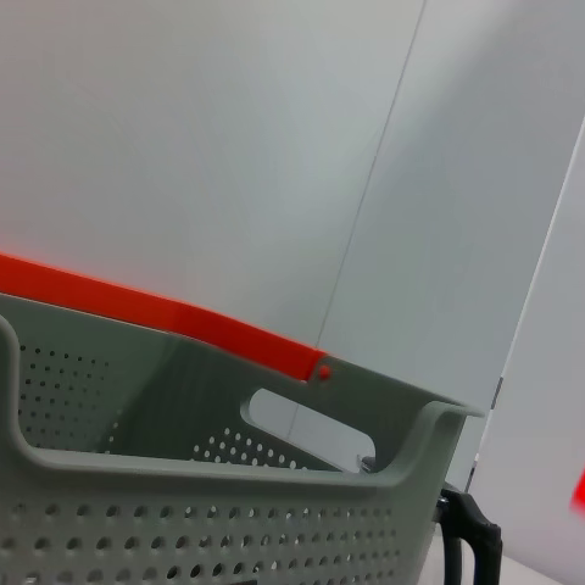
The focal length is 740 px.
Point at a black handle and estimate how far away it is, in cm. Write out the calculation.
Pixel: (461, 518)
Edges: (443, 535), (500, 535)
Size in the image = 500 - 443 = 57 px
Real size ≈ 4.1 cm
Distance from the camera = focal length · real size / size in the image = 740 · 4.1 / 57 = 53.2 cm
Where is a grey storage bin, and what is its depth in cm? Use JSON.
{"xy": [44, 433], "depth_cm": 48.6}
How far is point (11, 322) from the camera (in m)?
0.46
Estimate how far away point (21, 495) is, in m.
0.20
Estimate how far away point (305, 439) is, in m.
0.72
